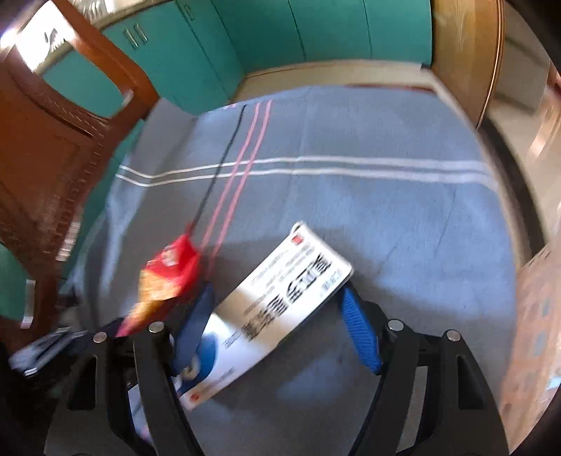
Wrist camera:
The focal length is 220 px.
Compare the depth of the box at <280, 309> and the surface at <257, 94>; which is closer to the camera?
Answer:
box at <280, 309>
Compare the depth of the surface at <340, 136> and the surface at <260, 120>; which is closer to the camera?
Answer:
surface at <340, 136>
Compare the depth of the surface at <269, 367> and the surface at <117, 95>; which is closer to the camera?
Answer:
surface at <269, 367>
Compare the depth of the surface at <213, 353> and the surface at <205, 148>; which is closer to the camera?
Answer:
surface at <213, 353>
